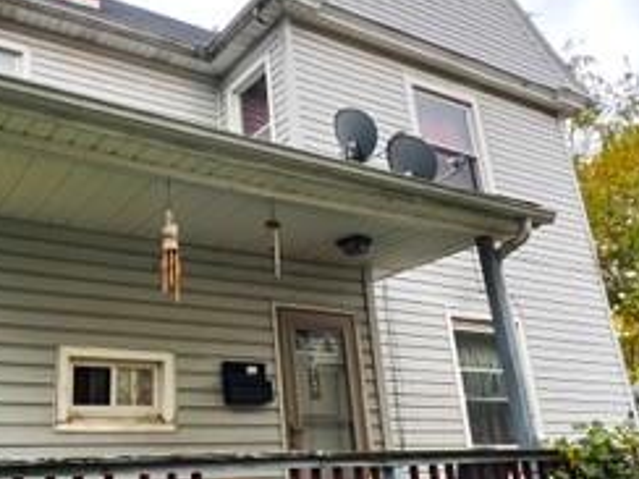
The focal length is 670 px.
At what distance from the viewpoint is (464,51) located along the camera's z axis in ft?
30.3

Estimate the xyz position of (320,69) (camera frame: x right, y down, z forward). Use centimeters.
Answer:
(-3, -186, 730)

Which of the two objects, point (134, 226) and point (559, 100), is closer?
point (134, 226)

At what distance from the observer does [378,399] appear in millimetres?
6281

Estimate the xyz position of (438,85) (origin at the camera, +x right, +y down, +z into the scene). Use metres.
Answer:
(1.38, -1.91, 8.52)

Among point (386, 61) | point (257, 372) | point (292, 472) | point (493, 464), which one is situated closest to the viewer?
point (292, 472)

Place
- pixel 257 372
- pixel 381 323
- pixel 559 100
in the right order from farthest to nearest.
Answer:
pixel 559 100 > pixel 381 323 > pixel 257 372

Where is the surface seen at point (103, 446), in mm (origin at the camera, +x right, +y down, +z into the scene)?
(-1553, 1470, 4636)

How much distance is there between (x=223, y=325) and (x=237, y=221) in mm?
1009

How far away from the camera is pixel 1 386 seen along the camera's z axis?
4.30 meters

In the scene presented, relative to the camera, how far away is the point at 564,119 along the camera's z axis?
395 inches

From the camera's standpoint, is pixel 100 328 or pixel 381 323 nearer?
pixel 100 328

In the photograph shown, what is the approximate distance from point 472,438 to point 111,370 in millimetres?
3931

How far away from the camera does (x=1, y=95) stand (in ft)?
9.62

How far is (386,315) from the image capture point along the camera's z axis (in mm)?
6657

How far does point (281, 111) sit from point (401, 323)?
8.00 feet

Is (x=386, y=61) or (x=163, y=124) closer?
(x=163, y=124)

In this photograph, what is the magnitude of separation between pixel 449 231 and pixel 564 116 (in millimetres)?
5576

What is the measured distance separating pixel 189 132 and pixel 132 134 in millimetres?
330

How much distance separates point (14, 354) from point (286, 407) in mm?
2287

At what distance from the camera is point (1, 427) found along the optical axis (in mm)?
4256

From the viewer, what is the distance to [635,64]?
18.7 m

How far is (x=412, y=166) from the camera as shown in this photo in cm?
603
